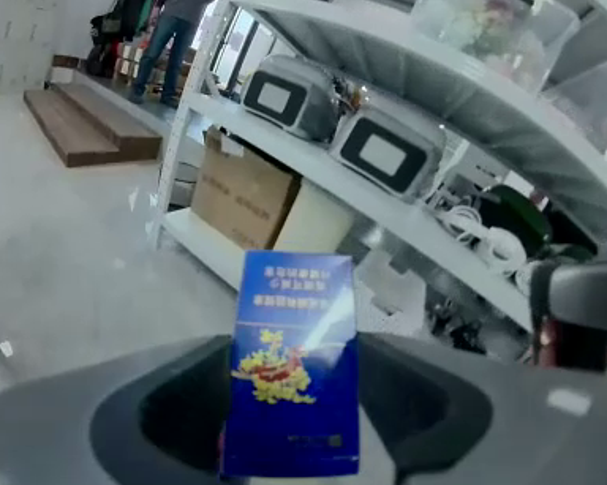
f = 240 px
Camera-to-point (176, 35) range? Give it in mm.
1471
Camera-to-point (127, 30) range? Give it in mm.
1802
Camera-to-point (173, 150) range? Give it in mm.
726
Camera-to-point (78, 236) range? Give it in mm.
756
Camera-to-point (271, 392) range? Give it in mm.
93
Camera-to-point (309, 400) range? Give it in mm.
92
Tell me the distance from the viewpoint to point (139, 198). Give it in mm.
1132
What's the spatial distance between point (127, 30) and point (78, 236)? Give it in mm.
3005
